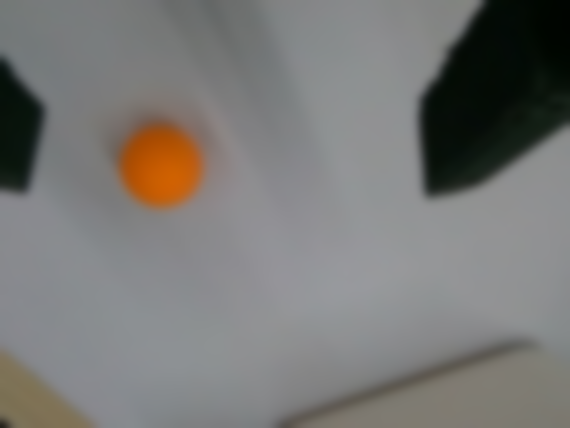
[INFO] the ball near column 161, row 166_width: 4.0 cm
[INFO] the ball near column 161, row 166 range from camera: 18.1 cm
